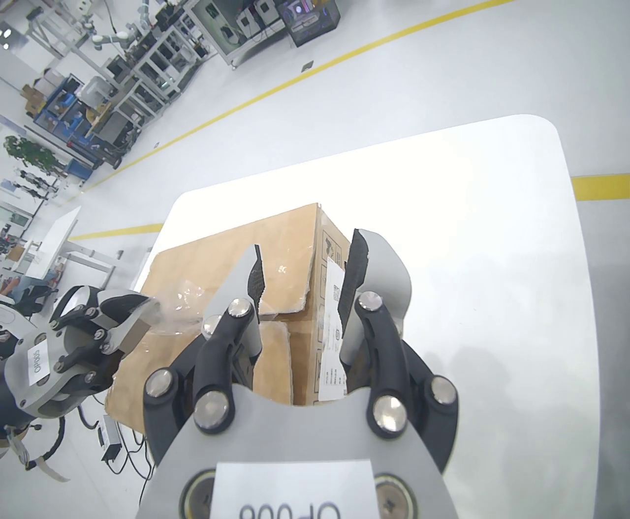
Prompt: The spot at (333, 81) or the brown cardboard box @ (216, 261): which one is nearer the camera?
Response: the brown cardboard box @ (216, 261)

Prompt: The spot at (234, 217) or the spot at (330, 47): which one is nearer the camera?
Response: the spot at (234, 217)

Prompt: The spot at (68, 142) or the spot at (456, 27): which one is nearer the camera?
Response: the spot at (456, 27)

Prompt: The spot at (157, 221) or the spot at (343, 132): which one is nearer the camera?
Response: the spot at (343, 132)

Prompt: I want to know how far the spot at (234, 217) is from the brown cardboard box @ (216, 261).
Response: 1.1ft

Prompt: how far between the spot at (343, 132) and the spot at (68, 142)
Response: 19.0ft

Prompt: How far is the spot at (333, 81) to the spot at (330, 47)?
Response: 1.8ft

